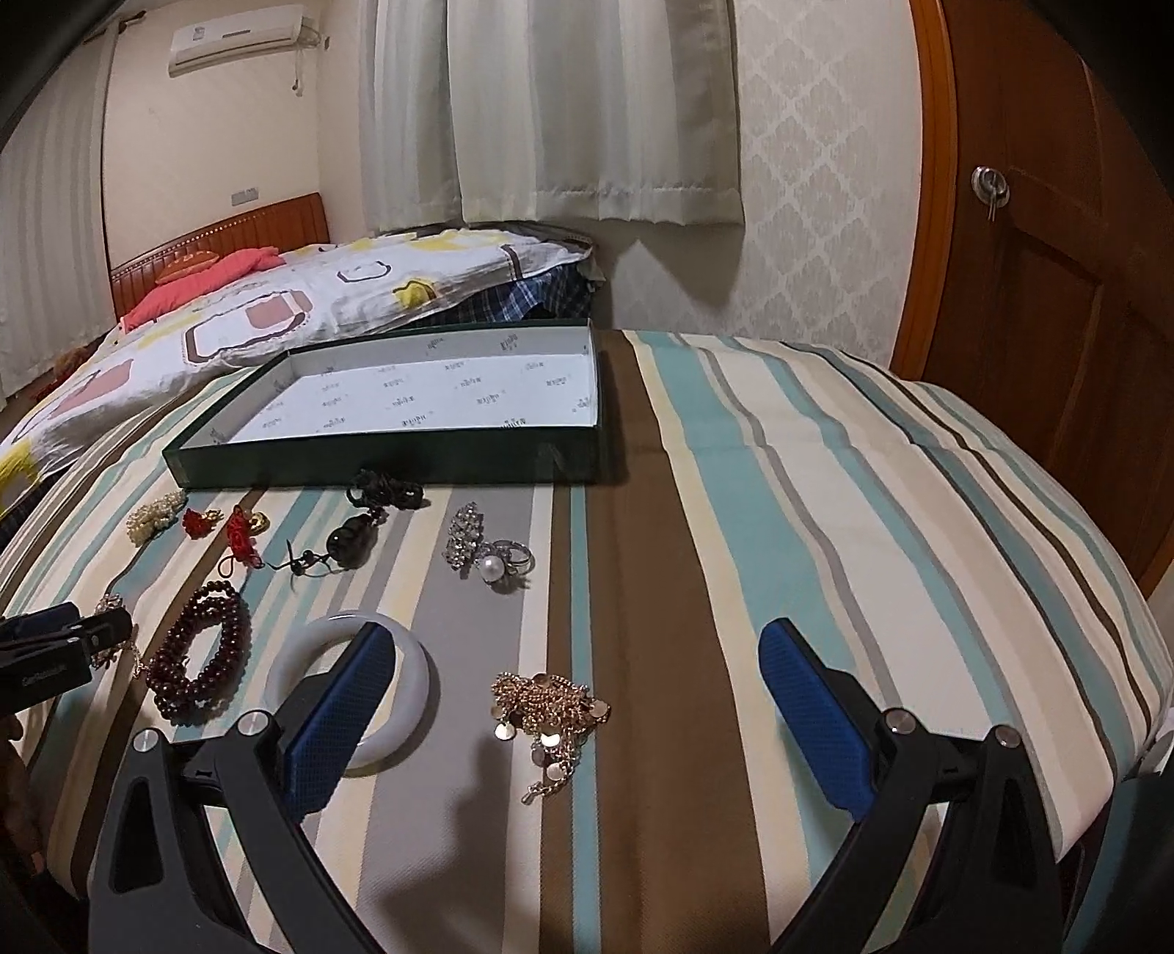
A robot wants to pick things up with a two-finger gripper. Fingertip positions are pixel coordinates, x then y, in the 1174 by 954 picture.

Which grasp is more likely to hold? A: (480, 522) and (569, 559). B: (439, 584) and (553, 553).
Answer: B

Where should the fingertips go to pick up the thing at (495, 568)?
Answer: [[456, 611], [533, 533]]

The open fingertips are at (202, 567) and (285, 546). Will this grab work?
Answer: Yes

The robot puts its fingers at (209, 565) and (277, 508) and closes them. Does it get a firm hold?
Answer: No

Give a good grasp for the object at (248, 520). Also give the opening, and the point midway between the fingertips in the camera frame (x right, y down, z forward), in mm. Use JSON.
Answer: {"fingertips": [[216, 544], [270, 531]], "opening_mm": 43, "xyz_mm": [-195, 21, 212]}

